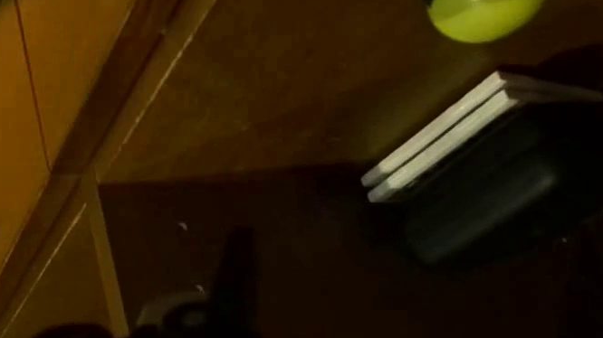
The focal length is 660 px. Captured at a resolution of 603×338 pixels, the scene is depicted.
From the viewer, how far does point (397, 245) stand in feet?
1.242

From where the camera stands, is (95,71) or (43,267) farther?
(43,267)

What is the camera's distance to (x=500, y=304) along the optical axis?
399mm

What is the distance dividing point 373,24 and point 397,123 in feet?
0.314

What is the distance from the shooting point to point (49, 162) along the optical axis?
0.299 metres

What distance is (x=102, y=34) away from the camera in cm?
24.5

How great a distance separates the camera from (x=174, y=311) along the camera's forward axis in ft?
0.385

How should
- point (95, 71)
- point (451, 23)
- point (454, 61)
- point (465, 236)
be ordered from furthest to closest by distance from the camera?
1. point (465, 236)
2. point (454, 61)
3. point (95, 71)
4. point (451, 23)

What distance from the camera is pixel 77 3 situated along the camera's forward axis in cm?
26.5

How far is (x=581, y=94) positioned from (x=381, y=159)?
11.5cm

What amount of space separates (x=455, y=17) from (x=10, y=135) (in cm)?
24.5

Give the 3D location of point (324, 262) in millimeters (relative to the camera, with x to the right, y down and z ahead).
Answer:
(12, 49, 348)

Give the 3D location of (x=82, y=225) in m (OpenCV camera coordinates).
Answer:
(-0.108, 0.028, 0.331)

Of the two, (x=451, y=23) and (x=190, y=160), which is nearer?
(x=451, y=23)

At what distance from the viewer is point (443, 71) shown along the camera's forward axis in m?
0.306

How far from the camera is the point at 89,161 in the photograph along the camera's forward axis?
0.988 ft

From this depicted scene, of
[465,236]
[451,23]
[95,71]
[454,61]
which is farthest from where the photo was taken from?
[465,236]

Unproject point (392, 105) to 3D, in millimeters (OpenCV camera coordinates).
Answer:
(44, -31, 324)

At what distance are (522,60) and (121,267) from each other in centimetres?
21.2

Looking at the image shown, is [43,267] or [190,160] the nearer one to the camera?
[190,160]

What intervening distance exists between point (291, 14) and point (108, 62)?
0.070m

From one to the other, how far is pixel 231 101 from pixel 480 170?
13.4 centimetres

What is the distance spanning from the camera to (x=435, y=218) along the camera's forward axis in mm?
354
